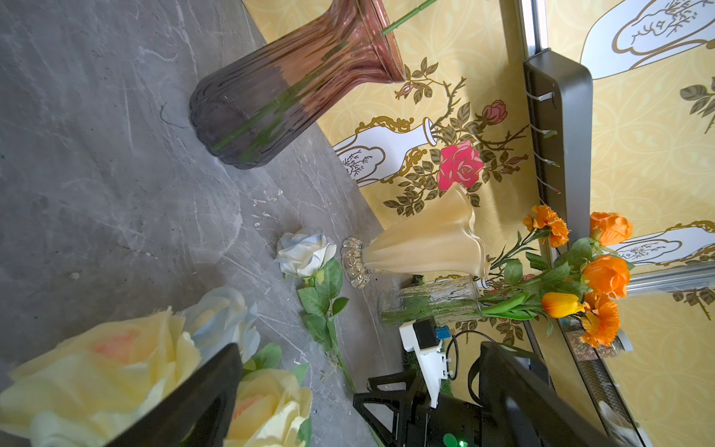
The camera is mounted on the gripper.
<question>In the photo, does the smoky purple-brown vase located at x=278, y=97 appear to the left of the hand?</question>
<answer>yep</answer>
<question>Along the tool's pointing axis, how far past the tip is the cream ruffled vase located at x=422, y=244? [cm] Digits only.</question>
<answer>26.1</answer>
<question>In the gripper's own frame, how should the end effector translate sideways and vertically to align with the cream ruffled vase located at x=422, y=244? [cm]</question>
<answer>right 9.6; down 12.0</answer>
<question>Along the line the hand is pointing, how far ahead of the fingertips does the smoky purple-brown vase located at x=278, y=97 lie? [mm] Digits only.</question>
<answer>199</answer>
